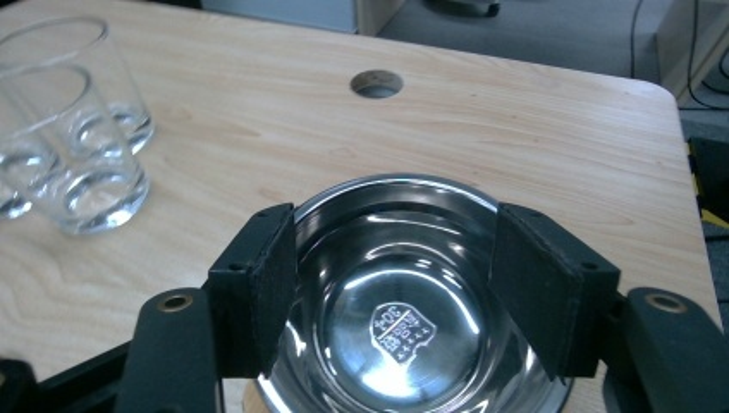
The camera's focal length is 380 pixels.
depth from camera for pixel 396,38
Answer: 161.1 centimeters.
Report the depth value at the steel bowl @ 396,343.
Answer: 18.7 centimeters.
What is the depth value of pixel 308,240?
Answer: 18.9 centimeters.
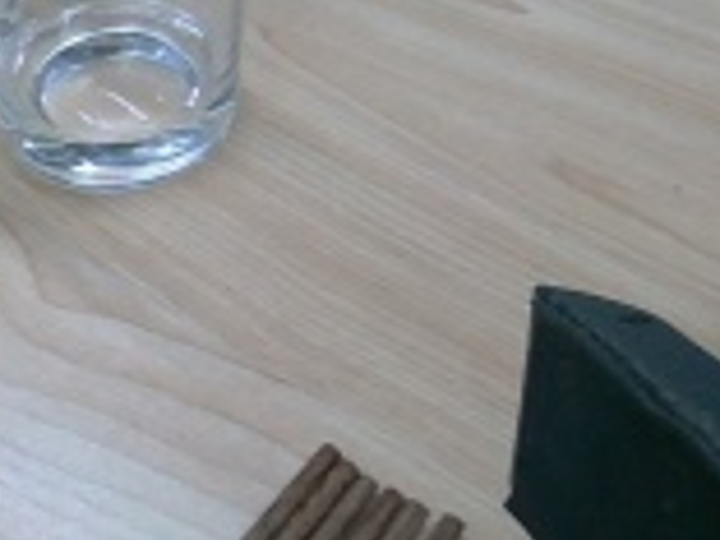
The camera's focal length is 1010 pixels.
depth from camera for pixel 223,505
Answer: 19.3 centimeters.
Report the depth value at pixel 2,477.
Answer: 19.1 centimeters.
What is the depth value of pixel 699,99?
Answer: 28.2 centimeters.
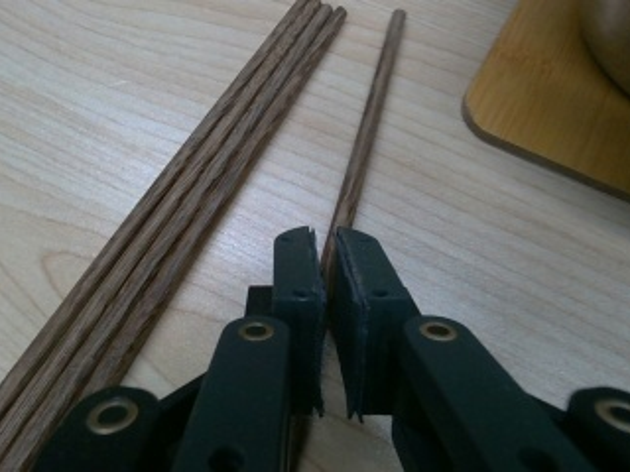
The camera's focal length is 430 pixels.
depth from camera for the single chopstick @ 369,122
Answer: 13.5 centimeters.
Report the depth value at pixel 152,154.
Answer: 13.2 centimeters.
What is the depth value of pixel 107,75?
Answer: 14.3 centimeters.
